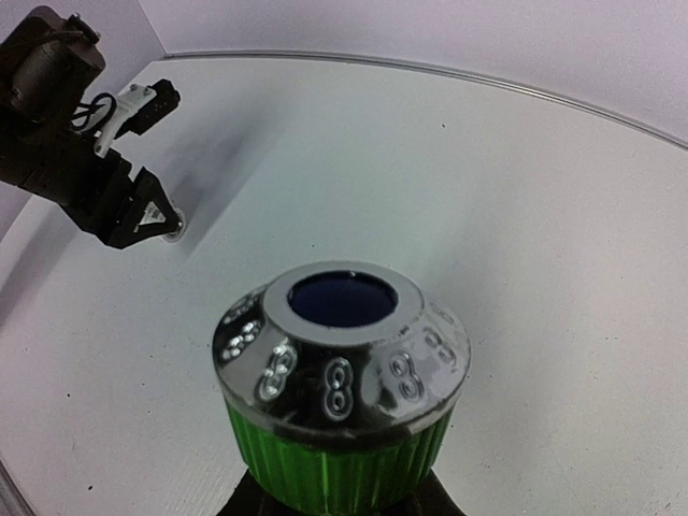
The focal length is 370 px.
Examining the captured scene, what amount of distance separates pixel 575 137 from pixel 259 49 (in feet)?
1.730

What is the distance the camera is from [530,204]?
0.316 m

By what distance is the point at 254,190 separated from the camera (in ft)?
1.279

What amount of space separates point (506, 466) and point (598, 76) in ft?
1.487

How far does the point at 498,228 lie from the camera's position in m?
0.311

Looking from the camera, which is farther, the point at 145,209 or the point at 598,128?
the point at 598,128

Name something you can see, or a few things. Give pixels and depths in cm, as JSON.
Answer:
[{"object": "chrome cap", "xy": [342, 376], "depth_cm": 4.9}]

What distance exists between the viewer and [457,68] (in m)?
0.454

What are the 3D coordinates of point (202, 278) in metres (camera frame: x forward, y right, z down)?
(0.346, -0.130, 0.020)

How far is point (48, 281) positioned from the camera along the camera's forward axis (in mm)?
398

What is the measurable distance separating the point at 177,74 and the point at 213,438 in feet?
2.006

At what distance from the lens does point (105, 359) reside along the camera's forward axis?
32.3 cm

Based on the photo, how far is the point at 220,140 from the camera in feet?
1.472

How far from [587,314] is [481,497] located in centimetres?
16.8

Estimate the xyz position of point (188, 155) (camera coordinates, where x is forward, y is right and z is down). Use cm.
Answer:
(44.9, -19.4, -13.6)

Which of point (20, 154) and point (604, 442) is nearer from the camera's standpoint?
point (20, 154)

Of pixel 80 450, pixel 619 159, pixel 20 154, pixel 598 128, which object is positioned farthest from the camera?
pixel 598 128

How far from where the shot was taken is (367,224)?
34.0cm
